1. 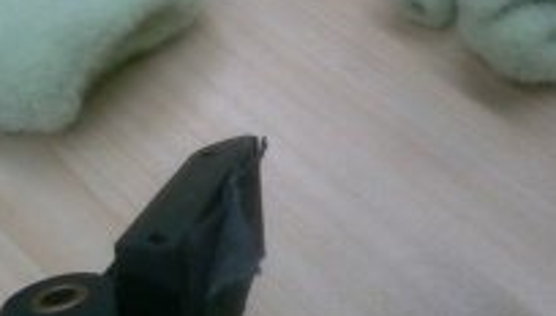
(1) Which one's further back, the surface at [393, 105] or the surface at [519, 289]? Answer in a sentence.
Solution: Out of the surface at [393, 105] and the surface at [519, 289], the one further from the camera is the surface at [393, 105].
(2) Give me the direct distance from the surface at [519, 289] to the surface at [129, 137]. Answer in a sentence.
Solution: The actual distance between the surface at [519, 289] and the surface at [129, 137] is close to 106 mm.
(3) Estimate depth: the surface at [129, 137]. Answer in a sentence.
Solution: The distance between the lens and the surface at [129, 137] is 164 mm.
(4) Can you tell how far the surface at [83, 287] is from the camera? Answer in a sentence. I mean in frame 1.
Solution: The camera is separated from the surface at [83, 287] by 70 mm.
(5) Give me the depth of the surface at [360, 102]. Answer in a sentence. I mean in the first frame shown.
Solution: Relative to the camera, the surface at [360, 102] sits at a depth of 158 mm.
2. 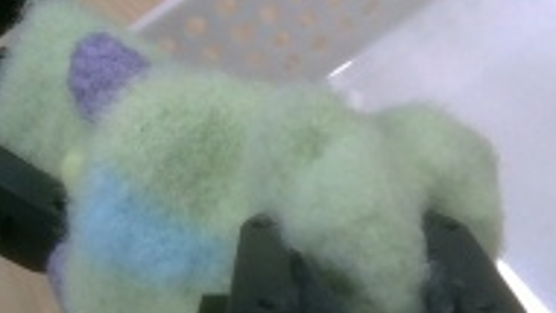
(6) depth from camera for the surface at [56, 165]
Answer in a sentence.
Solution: The camera is separated from the surface at [56, 165] by 118 mm.
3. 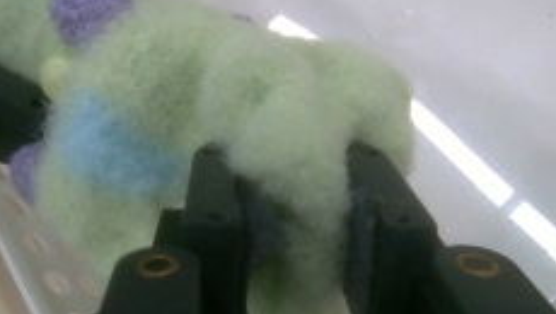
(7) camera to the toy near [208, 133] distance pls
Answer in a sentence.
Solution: The picture puts the toy near [208, 133] at a depth of 94 mm.
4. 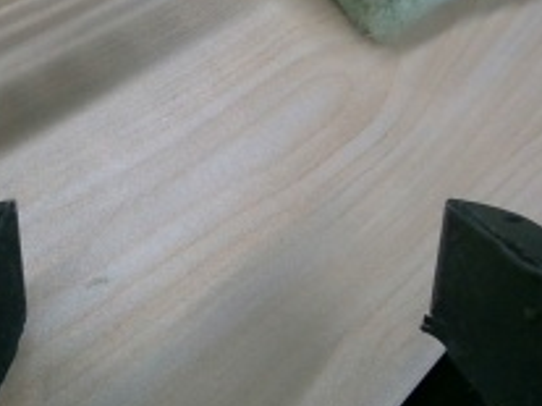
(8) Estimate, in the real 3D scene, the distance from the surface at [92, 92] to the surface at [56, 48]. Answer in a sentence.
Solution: The distance separating the surface at [92, 92] and the surface at [56, 48] is roughly 15 mm.
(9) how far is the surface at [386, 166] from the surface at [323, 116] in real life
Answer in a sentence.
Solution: Measured in 3D, the distance from the surface at [323, 116] to the surface at [386, 166] is 20 mm.
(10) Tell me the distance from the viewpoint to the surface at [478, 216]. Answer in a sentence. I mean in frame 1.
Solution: The camera is separated from the surface at [478, 216] by 136 mm.
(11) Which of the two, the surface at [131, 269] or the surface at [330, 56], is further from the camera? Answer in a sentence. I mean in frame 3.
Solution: For the surface at [131, 269] versus the surface at [330, 56], the deeper object is the surface at [330, 56].
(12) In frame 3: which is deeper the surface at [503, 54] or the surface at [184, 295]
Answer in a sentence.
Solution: Of the two, the surface at [503, 54] and the surface at [184, 295], the farther is the surface at [503, 54].
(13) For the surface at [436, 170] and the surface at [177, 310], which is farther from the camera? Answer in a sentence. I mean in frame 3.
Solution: When the surface at [436, 170] and the surface at [177, 310] are compared by camera distance, the farther is the surface at [436, 170].
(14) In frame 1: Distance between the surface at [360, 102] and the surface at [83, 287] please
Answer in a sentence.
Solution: Taking depth into account, the surface at [360, 102] and the surface at [83, 287] are 103 mm apart.
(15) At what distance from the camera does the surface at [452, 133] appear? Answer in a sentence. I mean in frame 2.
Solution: The surface at [452, 133] is at a depth of 91 mm.
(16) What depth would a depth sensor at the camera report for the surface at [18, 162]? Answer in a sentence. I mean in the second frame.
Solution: From the lens, the surface at [18, 162] is about 118 mm away.
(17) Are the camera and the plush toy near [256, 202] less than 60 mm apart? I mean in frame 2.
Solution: No
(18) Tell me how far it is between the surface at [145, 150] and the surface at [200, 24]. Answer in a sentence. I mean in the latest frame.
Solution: distance from the surface at [145, 150] to the surface at [200, 24] is roughly 43 mm
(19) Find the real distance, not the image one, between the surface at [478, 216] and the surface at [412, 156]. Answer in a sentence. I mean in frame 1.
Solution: Measured in 3D, the distance from the surface at [478, 216] to the surface at [412, 156] is 23 mm.
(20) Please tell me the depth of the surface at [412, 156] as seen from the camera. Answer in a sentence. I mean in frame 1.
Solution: In camera coordinates, the surface at [412, 156] has a depth of 147 mm.
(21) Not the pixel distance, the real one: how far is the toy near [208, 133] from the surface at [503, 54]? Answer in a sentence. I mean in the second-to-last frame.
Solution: Measured point to point, the toy near [208, 133] and the surface at [503, 54] are 117 mm apart.
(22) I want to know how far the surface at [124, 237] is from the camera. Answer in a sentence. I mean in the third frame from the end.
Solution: The distance from the camera to the surface at [124, 237] is 94 mm.
